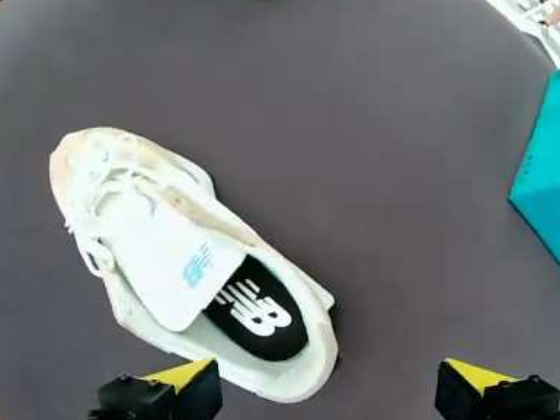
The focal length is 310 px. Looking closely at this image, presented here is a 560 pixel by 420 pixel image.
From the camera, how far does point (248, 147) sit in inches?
10.90

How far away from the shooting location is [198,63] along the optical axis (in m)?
0.290

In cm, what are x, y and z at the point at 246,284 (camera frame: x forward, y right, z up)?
(22.0, -2.5, -5.4)

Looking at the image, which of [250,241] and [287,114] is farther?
[287,114]

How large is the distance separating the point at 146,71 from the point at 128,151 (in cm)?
14.3

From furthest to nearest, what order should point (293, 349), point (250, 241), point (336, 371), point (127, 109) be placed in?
1. point (127, 109)
2. point (336, 371)
3. point (293, 349)
4. point (250, 241)

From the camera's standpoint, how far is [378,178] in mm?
278

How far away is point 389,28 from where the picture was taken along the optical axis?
0.311m

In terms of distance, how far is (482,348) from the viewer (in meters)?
0.255

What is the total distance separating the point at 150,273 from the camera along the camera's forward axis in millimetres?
161

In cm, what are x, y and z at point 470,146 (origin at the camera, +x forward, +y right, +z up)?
(29.1, 20.8, 7.9)

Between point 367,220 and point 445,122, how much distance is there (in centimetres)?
15.0

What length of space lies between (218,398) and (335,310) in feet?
0.542

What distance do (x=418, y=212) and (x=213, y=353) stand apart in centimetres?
22.2

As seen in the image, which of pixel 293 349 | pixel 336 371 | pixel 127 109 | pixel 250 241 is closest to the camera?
pixel 250 241

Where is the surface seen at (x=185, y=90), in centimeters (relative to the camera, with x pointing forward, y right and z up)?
(28.4, -9.8, 12.1)

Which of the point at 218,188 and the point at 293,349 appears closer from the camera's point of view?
the point at 293,349

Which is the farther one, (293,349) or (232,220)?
(293,349)

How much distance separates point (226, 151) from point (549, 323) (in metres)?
0.440

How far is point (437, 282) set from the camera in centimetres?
26.5

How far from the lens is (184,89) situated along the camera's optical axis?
0.284 meters

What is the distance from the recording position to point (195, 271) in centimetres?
16.2

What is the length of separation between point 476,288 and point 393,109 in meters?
0.209
